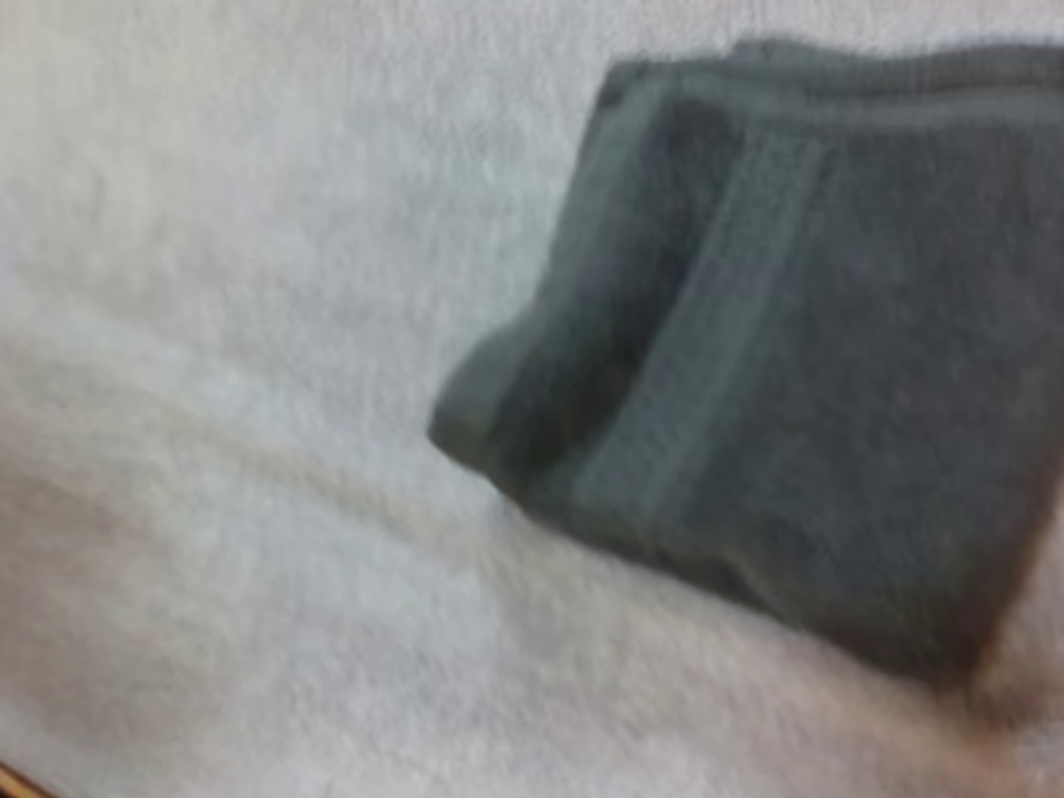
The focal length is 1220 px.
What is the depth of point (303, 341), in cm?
48.1
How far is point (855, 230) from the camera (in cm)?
34.8
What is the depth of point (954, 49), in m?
0.354
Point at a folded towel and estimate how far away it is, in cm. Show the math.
Location: (780, 343)
Edges: (691, 581), (914, 57)
Apparent size = sqrt((914 - 691)^2 + (581 - 57)^2) = 569 px
Physical size ≈ 16.6 cm
Distance = focal length * physical size / apparent size = 1220 * 16.6 / 569 = 35.6 cm
